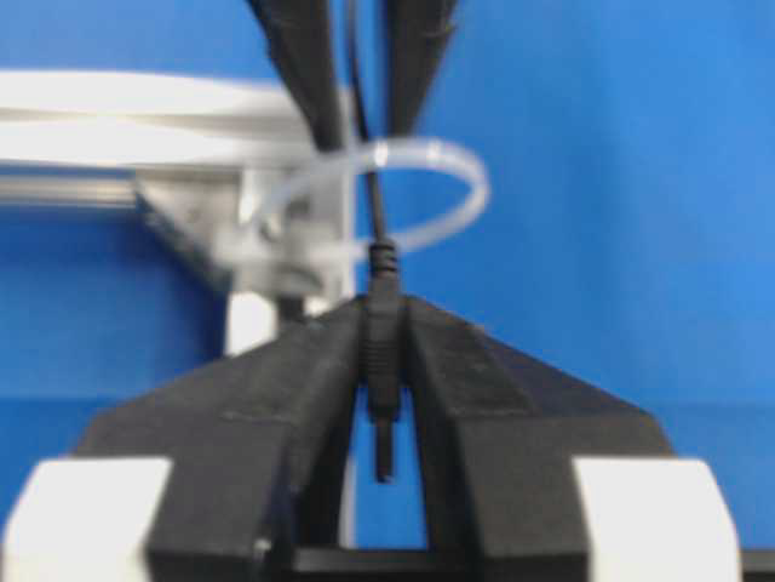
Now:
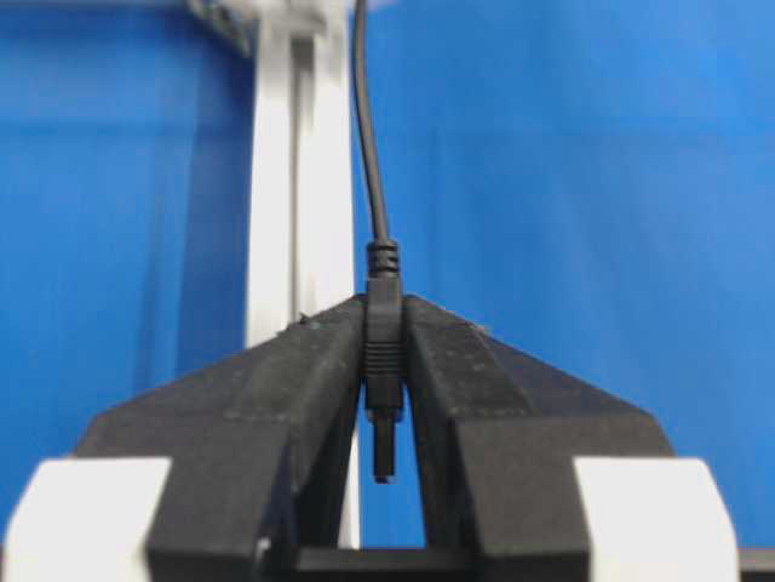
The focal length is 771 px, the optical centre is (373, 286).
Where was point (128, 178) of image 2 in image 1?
hidden
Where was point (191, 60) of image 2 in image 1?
[149, 304]
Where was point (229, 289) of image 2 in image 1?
out of view
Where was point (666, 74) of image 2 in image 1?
[768, 317]
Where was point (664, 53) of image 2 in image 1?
[763, 286]
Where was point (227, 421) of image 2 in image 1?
on the gripper
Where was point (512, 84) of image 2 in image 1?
[571, 337]
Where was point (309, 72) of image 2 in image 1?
hidden
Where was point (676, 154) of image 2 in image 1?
out of view
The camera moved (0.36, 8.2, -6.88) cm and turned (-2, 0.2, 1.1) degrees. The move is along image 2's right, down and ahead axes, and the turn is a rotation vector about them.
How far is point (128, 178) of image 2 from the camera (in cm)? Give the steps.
Same point in image 1: hidden, so can't triangulate
Depth by eye ≈ 25.6 cm
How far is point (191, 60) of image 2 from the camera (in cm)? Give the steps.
Same point in image 1: (149, 304)
Lens distortion: small
Corrected for the turn = (149, 304) rotated by (2, -0.2, -1.1) degrees = (146, 281)
Disparity in y = 281 − 60 = 221 px
Pixels from centre = 281 − 286 = -5 px
Depth = (focal length × move down − pixels from centre × move ahead) ÷ disparity = (771 × 8.2 − (-5) × (-6.88)) ÷ 221 = (6322.2 − 34.4) ÷ 221 = 6287.8 ÷ 221 = 28.5 cm
